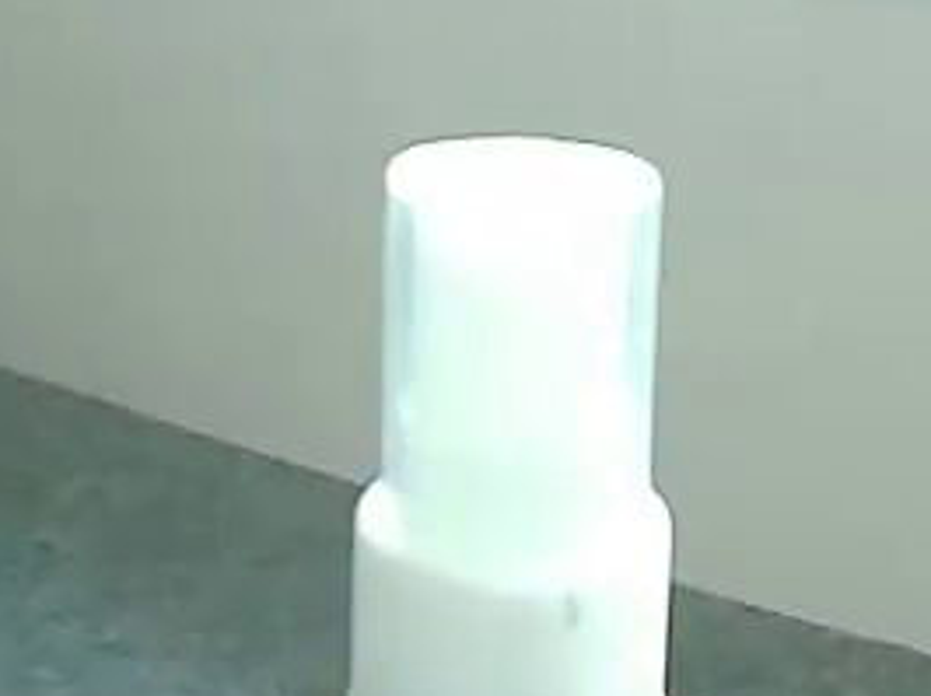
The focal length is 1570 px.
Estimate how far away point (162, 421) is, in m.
0.570
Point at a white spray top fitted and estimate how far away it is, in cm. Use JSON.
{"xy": [512, 540], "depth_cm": 10.5}
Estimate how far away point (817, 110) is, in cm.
43.8
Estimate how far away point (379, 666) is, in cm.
11.1
